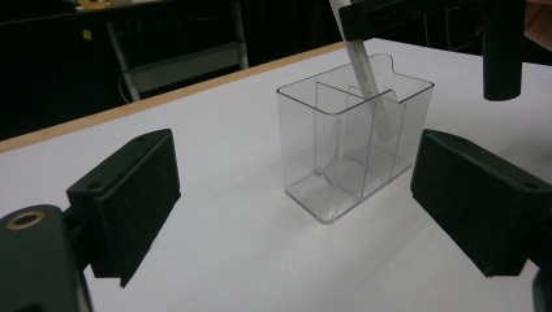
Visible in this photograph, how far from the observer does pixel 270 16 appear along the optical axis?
6.693 ft

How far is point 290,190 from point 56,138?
0.36 metres

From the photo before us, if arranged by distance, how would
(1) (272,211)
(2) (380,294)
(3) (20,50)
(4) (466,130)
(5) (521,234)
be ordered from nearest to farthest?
(5) (521,234) < (2) (380,294) < (1) (272,211) < (4) (466,130) < (3) (20,50)

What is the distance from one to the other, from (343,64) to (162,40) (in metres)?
1.64

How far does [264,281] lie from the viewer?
199 mm

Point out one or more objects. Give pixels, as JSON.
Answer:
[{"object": "clear divided holder", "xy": [354, 144]}]

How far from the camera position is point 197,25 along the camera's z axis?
1.92 metres

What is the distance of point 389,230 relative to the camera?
226 millimetres

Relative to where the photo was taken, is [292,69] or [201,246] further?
[292,69]

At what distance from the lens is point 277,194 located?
0.893ft

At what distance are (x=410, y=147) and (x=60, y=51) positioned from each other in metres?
1.88

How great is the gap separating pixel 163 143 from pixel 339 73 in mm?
199

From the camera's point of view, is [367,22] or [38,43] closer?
[367,22]

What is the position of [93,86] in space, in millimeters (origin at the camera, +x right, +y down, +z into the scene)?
(-1073, -410, 1643)

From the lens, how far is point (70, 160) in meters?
0.35

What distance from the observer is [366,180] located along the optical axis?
240 millimetres

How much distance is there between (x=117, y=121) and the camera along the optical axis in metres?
0.43

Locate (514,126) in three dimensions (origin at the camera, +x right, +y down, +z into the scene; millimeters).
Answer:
(287, -36, 337)
